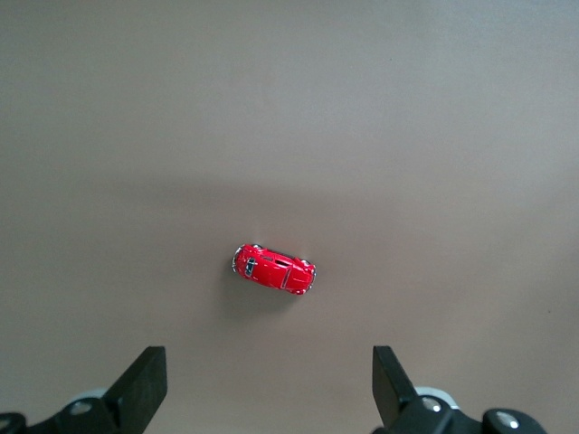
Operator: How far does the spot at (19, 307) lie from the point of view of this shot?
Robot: 487 millimeters.
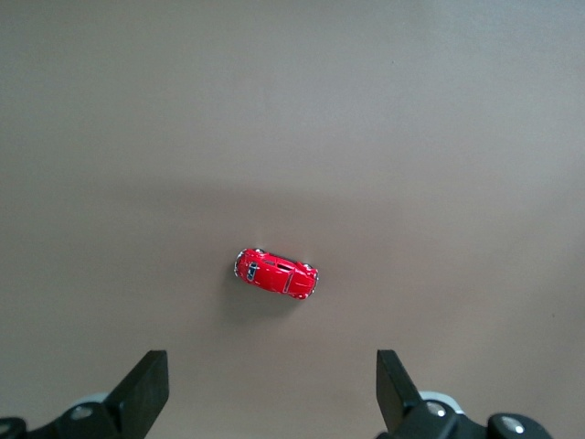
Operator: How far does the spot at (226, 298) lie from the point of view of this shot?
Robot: 496 millimeters.
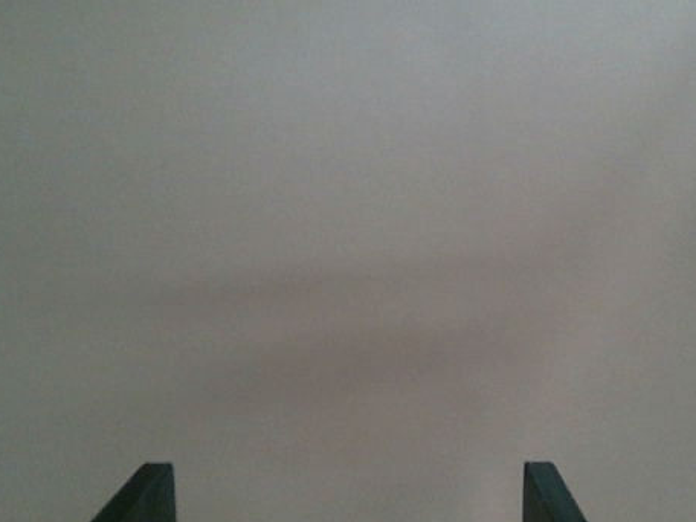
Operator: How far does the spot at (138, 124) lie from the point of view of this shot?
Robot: 584 millimeters.
